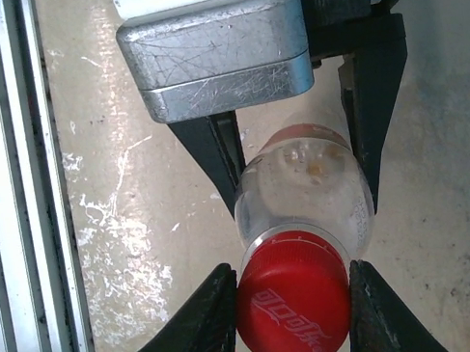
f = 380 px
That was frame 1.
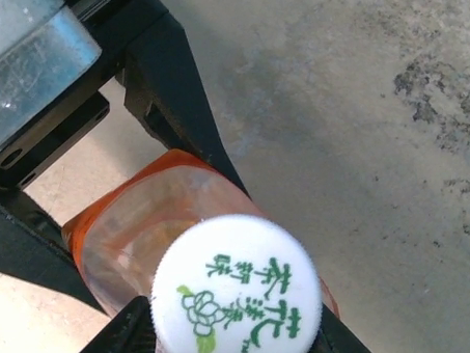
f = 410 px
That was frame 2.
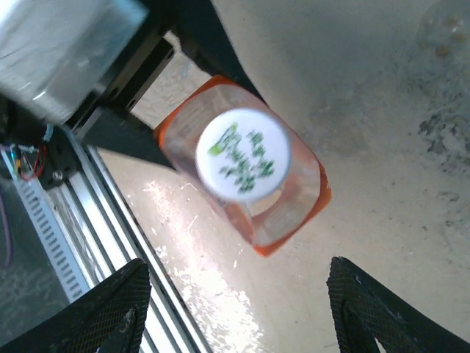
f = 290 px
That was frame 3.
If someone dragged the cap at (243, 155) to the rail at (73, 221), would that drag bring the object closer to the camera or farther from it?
farther
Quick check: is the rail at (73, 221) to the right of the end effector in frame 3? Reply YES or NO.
NO
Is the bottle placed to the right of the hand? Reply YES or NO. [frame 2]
NO
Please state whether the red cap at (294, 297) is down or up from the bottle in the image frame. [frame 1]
down
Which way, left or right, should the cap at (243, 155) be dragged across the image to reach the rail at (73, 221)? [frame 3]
left
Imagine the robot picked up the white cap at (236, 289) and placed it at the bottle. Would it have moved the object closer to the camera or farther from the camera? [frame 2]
farther
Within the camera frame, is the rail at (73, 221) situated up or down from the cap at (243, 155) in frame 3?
down
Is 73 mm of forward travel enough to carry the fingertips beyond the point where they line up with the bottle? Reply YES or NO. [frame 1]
YES
